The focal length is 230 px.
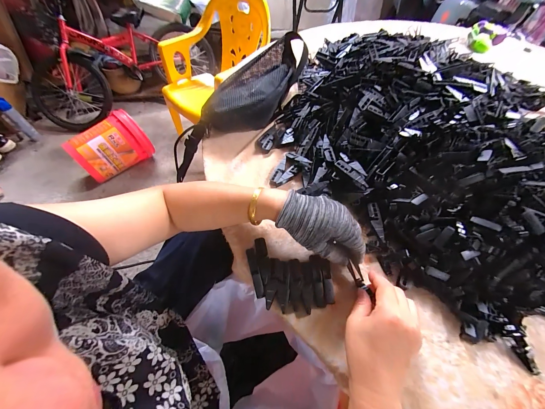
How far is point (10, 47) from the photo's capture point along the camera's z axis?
4.266 feet

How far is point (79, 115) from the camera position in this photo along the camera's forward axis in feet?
5.091

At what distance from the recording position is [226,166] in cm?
42.6

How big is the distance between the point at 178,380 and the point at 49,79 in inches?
79.48

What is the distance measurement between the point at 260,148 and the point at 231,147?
58 mm

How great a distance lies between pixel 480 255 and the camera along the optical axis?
0.281 metres

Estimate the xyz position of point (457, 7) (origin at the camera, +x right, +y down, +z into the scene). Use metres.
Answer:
(1.315, -1.405, 1.633)

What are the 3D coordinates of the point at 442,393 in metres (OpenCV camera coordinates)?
(0.187, 0.208, 0.252)

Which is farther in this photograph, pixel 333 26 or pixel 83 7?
pixel 83 7

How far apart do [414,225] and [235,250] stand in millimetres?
258

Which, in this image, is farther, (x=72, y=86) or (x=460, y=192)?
(x=72, y=86)

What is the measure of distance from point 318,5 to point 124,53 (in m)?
1.463

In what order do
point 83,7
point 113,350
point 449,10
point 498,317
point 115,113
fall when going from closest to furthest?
point 113,350
point 498,317
point 115,113
point 83,7
point 449,10

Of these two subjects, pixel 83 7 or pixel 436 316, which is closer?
pixel 436 316

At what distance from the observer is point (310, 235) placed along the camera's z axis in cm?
28.0

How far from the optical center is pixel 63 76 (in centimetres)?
146.3

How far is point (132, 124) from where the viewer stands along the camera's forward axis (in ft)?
4.095

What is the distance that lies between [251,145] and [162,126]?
1529 mm

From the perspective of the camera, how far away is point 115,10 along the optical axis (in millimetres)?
1487

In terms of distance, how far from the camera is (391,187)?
0.350m

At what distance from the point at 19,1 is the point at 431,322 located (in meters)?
2.236

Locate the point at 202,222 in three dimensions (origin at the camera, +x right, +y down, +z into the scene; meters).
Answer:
(-0.107, 0.027, 0.350)

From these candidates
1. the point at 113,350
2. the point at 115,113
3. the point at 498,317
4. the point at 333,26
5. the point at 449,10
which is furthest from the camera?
the point at 449,10
